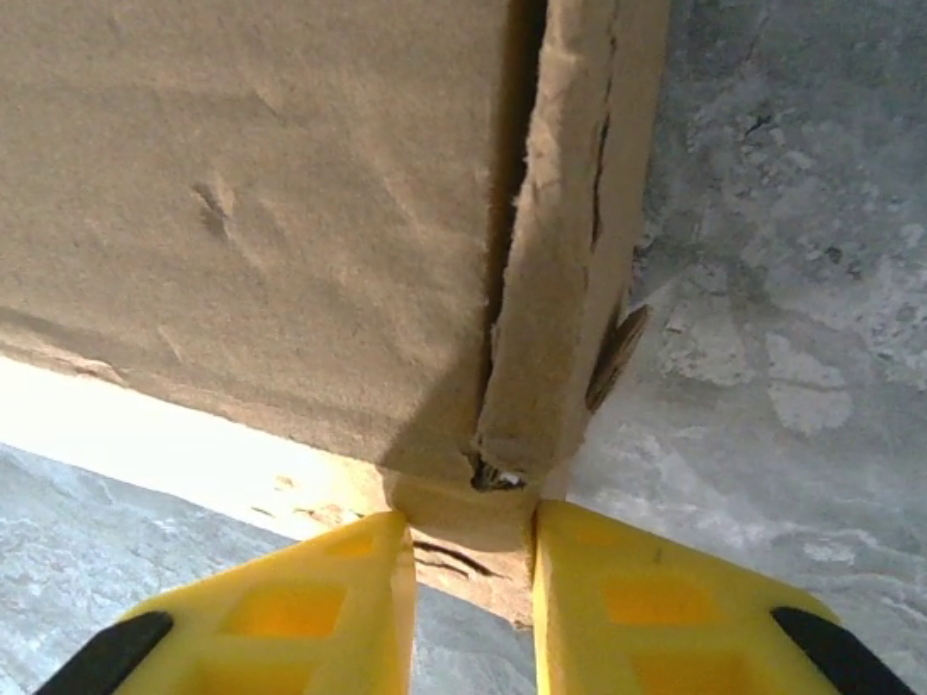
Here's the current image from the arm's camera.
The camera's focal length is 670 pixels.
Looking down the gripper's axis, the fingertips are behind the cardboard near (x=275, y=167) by 1.4 centimeters.
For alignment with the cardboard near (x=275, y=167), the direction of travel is left.
